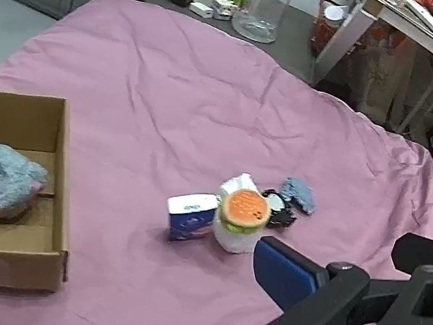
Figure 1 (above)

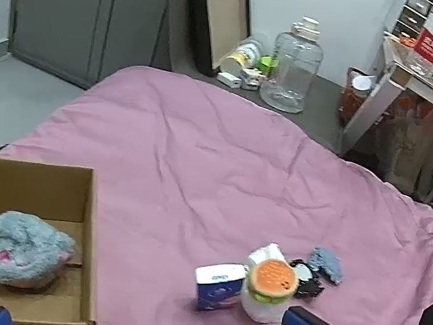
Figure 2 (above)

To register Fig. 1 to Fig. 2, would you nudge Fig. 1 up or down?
down

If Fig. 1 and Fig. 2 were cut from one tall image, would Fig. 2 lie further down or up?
up

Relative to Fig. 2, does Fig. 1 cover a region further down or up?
down

